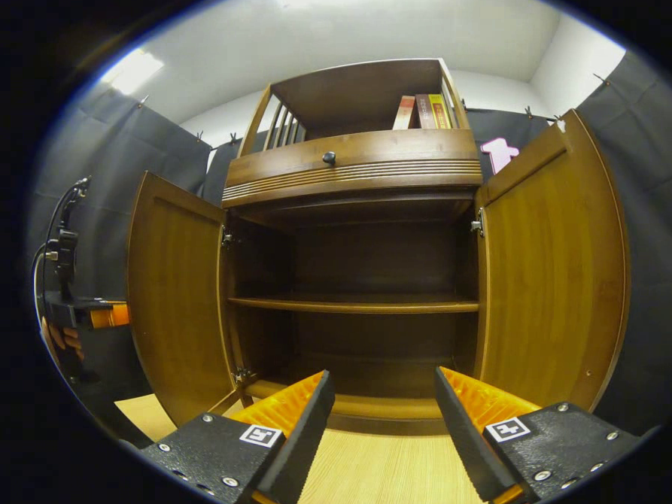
Q: Depth reading at the spot at <468, 277>?
(1) 51 centimetres
(2) 31 centimetres
A: 1
Q: For the wooden shoe cabinet at <349, 171> and the spot at <408, 77>, whose distance to the camera is larger?
(1) the wooden shoe cabinet at <349, 171>
(2) the spot at <408, 77>
A: 2
Q: Check whether the distance from the camera to the spot at <323, 339> is below 60 centimetres.
(1) No
(2) Yes
A: 1
Q: Need the closer of the spot at <211, 365> and the spot at <530, 147> to the camera.
(1) the spot at <211, 365>
(2) the spot at <530, 147>
A: 2
